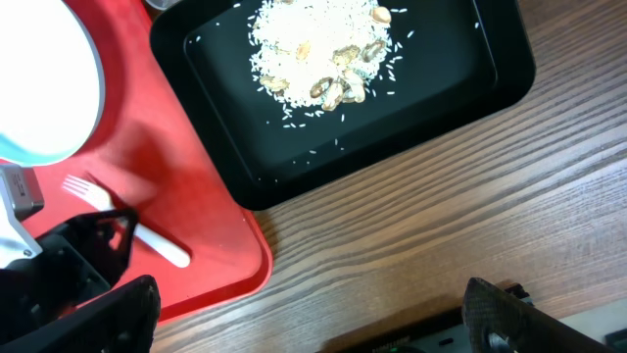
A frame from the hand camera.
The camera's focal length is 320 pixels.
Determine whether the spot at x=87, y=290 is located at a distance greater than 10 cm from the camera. yes
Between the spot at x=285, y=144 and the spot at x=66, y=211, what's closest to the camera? the spot at x=285, y=144
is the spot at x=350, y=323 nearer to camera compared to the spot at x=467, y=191 no
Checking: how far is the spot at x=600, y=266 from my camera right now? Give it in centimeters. 31.7 cm
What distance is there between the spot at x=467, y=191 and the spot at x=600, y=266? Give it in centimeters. 15.7 cm
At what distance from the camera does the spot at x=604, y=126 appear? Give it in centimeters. 28.1 cm
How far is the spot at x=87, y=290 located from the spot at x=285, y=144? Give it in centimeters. 21.0 cm
